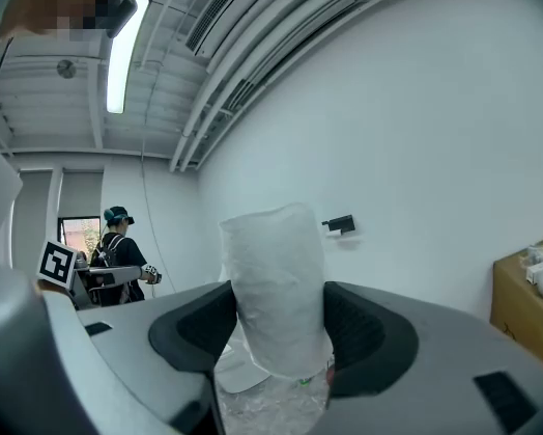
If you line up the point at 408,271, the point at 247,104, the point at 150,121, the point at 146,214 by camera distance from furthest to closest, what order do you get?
the point at 146,214 → the point at 150,121 → the point at 247,104 → the point at 408,271

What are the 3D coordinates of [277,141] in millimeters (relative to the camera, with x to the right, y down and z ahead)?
(50, -695, 1336)

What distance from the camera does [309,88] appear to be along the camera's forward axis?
103.7 centimetres

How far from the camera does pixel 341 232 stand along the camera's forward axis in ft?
3.105

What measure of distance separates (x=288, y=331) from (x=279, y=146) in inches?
56.41

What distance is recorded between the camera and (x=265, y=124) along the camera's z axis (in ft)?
4.654

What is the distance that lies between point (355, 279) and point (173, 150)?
309.4 cm

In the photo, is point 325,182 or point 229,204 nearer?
point 325,182

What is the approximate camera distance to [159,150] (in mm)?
2173

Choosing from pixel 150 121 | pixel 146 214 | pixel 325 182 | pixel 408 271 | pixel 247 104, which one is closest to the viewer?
pixel 408 271

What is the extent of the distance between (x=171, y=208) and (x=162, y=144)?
1107mm

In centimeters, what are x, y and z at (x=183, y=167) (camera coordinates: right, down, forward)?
(-151.9, -83.6, 242.2)

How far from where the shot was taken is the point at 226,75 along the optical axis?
1165 millimetres

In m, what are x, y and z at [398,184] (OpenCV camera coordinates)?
(0.722, -0.177, 0.725)

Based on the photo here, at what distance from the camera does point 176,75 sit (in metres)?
1.211

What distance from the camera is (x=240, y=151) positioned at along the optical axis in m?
1.740

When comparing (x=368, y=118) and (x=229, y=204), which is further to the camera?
(x=229, y=204)

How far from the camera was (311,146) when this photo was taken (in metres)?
1.101

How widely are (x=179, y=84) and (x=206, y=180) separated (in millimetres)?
1472

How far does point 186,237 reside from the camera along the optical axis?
2.439 m

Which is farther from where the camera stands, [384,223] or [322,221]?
[322,221]

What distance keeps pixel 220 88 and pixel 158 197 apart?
1915 mm

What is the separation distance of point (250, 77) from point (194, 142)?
117.2 centimetres
